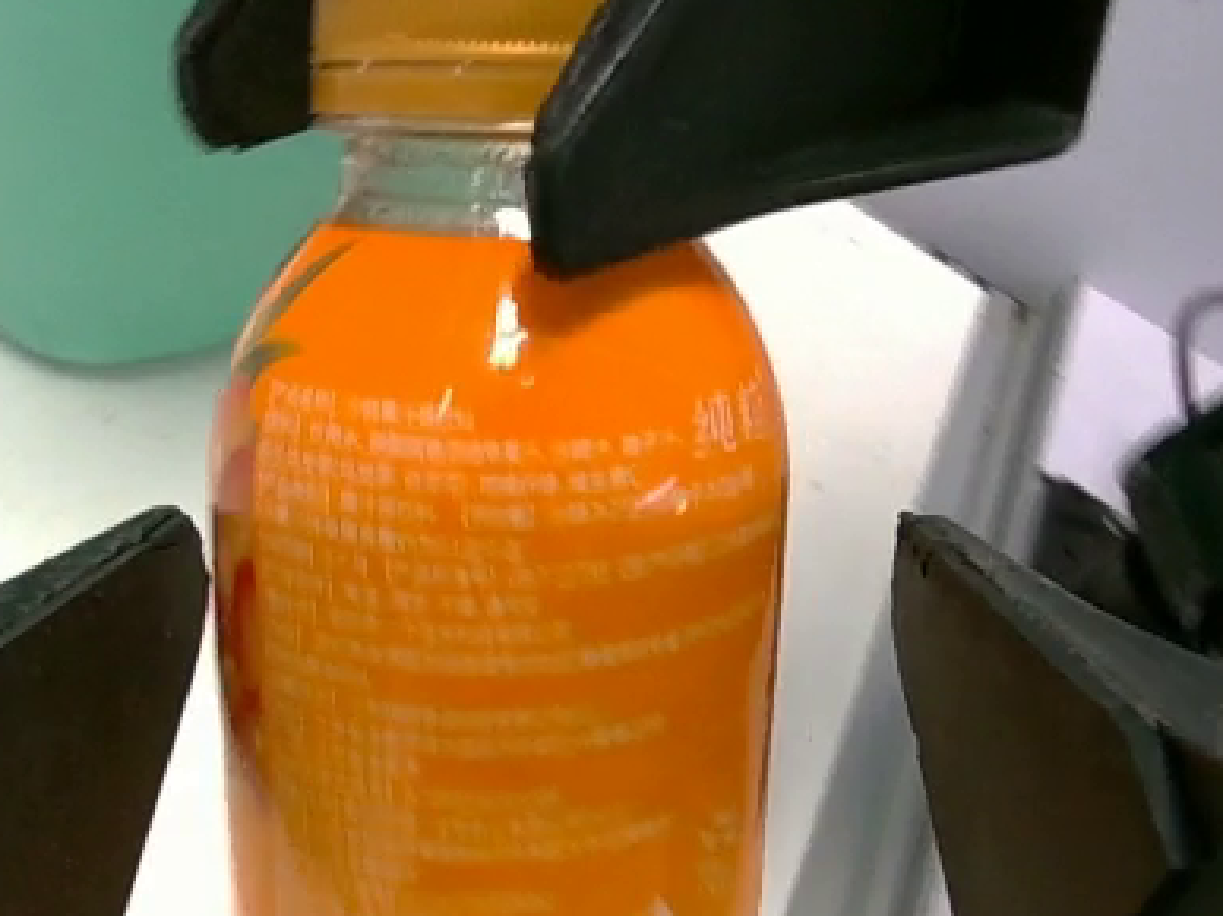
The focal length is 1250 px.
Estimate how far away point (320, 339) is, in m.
0.12
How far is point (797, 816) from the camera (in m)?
0.45
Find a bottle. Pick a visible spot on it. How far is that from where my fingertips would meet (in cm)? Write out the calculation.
Where the fingertips would meet: pixel (541, 540), depth ≈ 14.9 cm
Bottle: pixel (500, 481), depth ≈ 10.9 cm
Ahead = object depth - fingertip depth = 10.9 - 14.9 = -4.0 cm
Right of the fingertips ≈ -0.2 cm
Down from the fingertips ≈ -1.0 cm
Total distance = √(ahead² + right² + down²) = √((-4.0)² + (-0.2)² + (-1.0)²) = 4.1 cm
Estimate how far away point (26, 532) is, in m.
0.41
